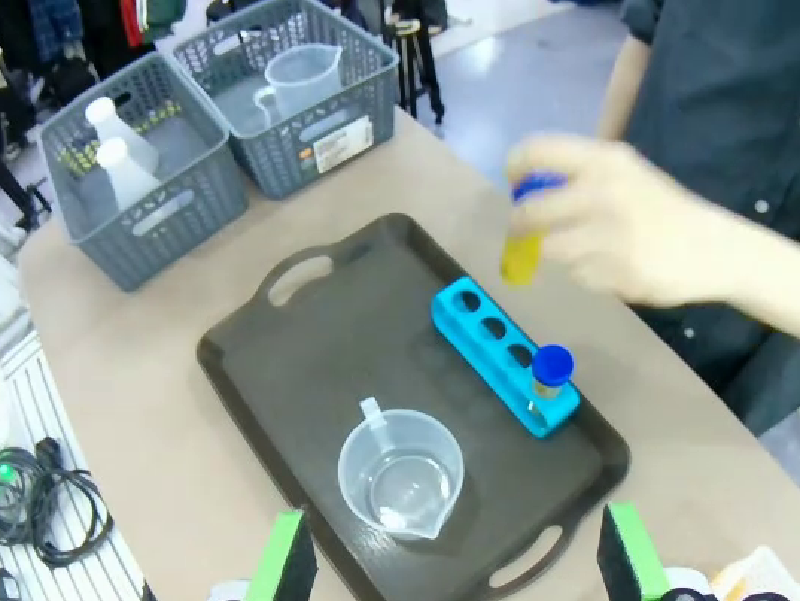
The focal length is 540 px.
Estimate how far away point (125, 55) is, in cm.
125.6
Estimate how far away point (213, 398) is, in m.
0.547
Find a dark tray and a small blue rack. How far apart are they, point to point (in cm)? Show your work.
Dark tray: pixel (291, 367), depth ~ 55.7 cm
Small blue rack: pixel (470, 319), depth ~ 51.4 cm
Difference across the image ~ 19.3 cm
Depth difference = 55.7 - 51.4 = 4.3 cm
Straight-line distance = sqrt(difference across the image**2 + depth difference**2) = sqrt(19.3**2 + 4.3**2) = 19.8 cm
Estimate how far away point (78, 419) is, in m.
0.533
